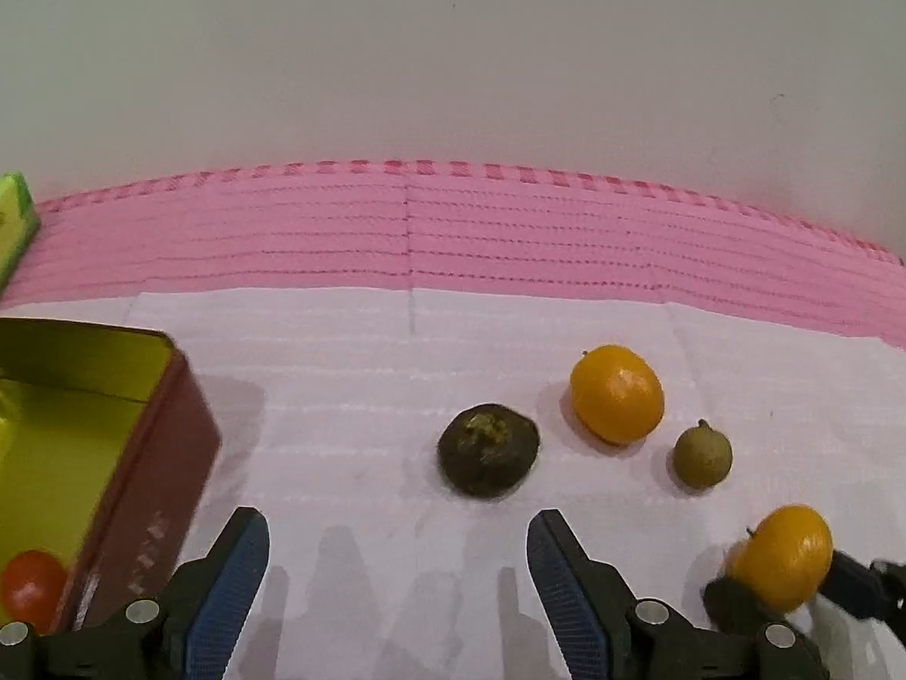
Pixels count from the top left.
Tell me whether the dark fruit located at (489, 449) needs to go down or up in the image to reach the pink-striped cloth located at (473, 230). up
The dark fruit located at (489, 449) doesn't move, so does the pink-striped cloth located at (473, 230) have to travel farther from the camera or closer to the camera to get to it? closer
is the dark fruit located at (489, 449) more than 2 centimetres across yes
